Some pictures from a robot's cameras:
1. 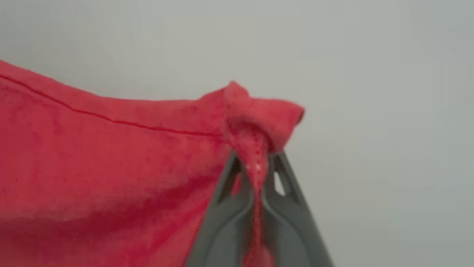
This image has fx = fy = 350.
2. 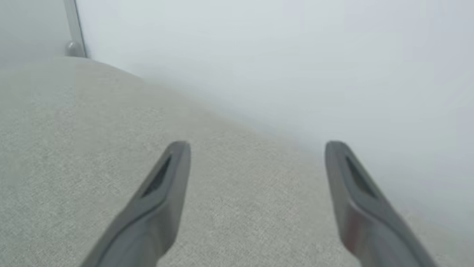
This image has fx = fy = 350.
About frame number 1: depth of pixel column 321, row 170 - 33.3 cm.
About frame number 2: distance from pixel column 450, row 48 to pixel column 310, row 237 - 33.0 cm.
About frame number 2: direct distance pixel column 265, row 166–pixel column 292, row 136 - 27.0 cm.
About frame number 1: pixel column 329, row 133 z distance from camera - 31.9 cm.
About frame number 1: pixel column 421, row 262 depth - 33.9 cm.
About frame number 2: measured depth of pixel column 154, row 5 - 78.9 cm.
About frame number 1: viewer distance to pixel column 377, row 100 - 30.4 cm.
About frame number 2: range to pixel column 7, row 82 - 58.3 cm.
